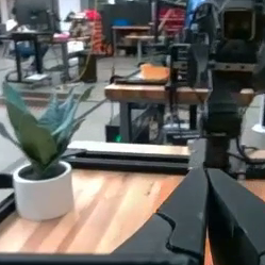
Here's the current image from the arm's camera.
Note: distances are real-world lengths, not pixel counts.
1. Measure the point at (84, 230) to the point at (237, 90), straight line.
34.9 cm
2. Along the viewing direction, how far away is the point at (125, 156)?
88.9 cm
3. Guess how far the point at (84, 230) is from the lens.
61.0 cm
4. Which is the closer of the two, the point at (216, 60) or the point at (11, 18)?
the point at (216, 60)
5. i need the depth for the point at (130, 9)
527.6 cm
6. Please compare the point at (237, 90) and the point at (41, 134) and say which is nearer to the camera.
the point at (237, 90)
